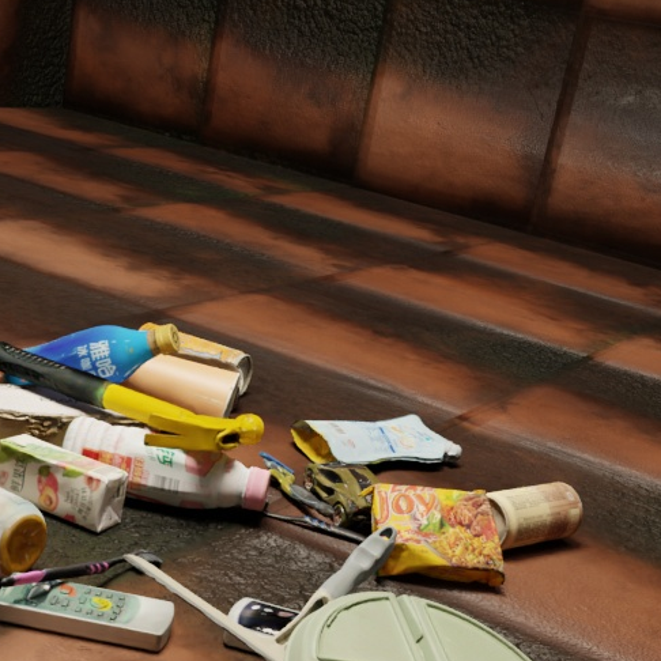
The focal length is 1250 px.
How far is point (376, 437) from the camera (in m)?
1.406
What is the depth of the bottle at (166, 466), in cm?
119.9
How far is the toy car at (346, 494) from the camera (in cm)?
126.9
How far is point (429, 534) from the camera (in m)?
1.146
